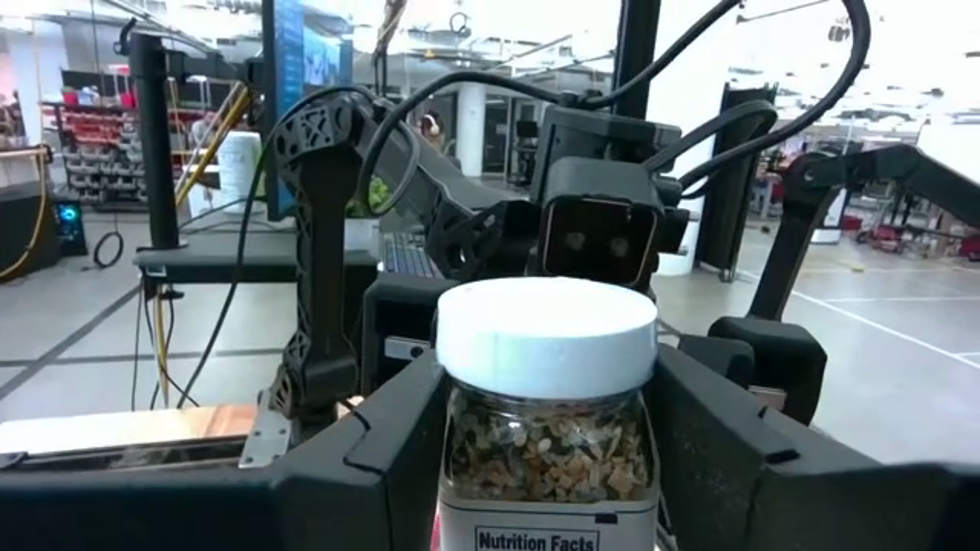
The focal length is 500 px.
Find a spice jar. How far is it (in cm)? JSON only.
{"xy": [545, 401], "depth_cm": 8.2}
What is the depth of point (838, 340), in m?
3.291
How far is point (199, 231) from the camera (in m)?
1.125
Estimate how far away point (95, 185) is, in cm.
457.2
